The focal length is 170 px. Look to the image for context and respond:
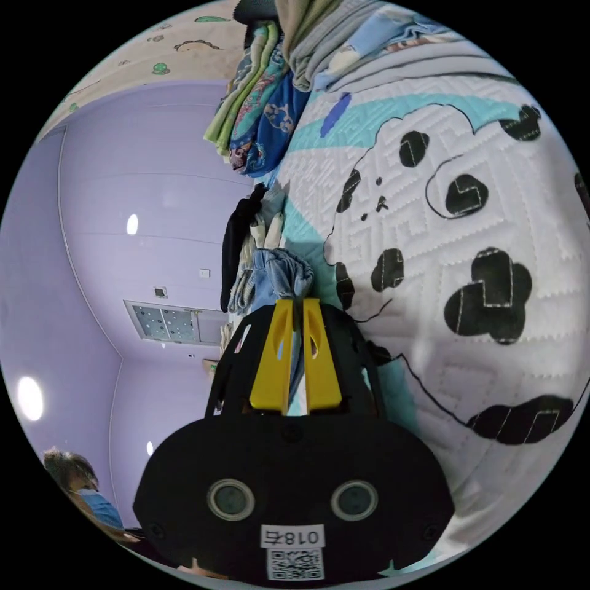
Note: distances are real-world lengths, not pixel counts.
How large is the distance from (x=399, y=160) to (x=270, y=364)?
0.134 meters

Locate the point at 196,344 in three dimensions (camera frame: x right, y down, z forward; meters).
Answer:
(-1.395, 0.593, 2.152)

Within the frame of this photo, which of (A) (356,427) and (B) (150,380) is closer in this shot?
(A) (356,427)

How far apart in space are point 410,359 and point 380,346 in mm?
20

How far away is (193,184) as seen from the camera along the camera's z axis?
2.985 feet

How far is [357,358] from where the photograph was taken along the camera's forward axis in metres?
0.076

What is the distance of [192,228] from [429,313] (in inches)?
58.06

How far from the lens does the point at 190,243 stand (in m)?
1.195

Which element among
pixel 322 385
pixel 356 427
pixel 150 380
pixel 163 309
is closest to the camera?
pixel 356 427

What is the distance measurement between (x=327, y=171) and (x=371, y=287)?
0.430 ft

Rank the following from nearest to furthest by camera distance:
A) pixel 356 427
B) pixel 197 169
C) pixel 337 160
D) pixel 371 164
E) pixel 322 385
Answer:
1. pixel 356 427
2. pixel 322 385
3. pixel 371 164
4. pixel 337 160
5. pixel 197 169

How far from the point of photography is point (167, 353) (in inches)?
85.86

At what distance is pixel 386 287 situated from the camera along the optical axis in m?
0.087

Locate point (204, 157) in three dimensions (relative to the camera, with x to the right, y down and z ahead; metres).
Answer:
(-0.606, -0.952, 0.808)

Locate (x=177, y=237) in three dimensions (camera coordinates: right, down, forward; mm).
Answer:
(-947, -509, 1130)

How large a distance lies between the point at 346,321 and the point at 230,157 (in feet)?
1.490

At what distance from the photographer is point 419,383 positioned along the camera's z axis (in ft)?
0.201

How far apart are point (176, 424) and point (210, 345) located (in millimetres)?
1397

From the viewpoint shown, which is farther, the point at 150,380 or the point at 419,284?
the point at 150,380

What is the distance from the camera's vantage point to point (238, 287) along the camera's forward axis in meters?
0.342

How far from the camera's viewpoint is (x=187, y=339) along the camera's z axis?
2.046m

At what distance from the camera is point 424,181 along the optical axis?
61 millimetres

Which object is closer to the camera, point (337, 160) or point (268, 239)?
point (337, 160)
